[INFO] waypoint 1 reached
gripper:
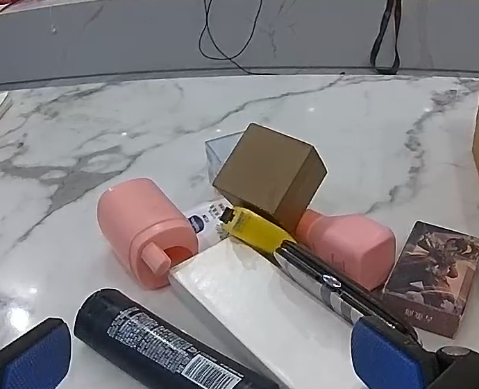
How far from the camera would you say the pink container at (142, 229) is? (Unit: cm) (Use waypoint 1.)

35.0 cm.

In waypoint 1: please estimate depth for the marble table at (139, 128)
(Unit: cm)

59.4 cm.

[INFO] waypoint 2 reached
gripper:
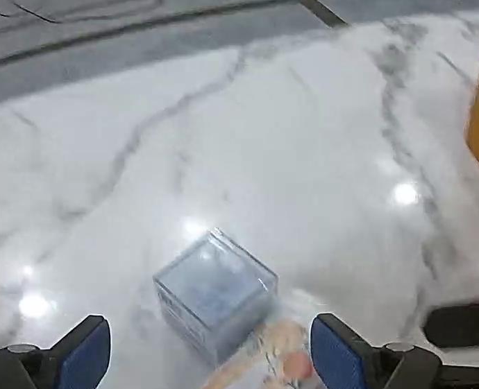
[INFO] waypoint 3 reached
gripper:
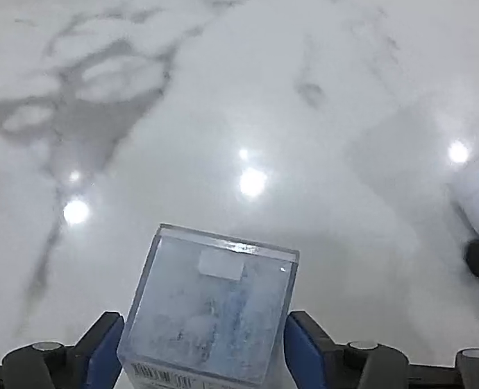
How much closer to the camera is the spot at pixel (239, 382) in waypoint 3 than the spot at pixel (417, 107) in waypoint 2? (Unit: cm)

31.1 cm.

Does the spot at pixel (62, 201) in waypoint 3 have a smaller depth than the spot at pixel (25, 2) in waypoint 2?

Yep.

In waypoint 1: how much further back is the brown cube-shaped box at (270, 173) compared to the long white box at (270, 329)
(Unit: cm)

7.1 cm.

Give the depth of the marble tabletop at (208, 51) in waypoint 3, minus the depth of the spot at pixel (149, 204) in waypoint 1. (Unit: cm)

-6.9 cm.

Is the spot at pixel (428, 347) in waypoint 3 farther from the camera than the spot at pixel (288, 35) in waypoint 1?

Nope.

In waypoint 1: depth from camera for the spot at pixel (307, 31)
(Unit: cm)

178.0 cm.

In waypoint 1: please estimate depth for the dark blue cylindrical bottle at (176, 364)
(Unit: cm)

27.7 cm.

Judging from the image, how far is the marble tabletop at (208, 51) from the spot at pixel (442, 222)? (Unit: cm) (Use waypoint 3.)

16.6 cm.

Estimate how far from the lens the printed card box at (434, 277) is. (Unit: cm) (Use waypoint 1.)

33.4 cm.

